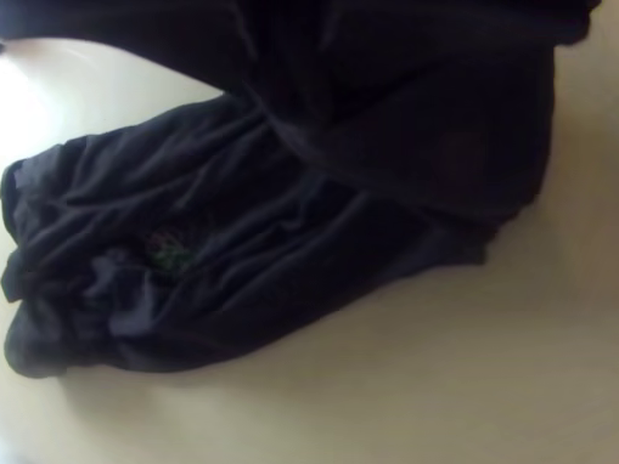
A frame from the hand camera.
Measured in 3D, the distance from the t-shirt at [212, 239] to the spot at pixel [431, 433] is nineteen centimetres.
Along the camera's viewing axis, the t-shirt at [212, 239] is twenty-eight centimetres out.
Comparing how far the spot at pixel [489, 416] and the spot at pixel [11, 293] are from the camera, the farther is the spot at pixel [11, 293].
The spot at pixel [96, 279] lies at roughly thirty-two centimetres from the camera.
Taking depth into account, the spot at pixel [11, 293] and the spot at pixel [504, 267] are forty-four centimetres apart.
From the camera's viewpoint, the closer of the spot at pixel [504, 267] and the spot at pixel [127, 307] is the spot at pixel [504, 267].
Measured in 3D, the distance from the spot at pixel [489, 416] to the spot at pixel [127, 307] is twenty-seven centimetres.
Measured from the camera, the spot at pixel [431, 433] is twenty-three centimetres away.
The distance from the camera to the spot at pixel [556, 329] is twenty centimetres.
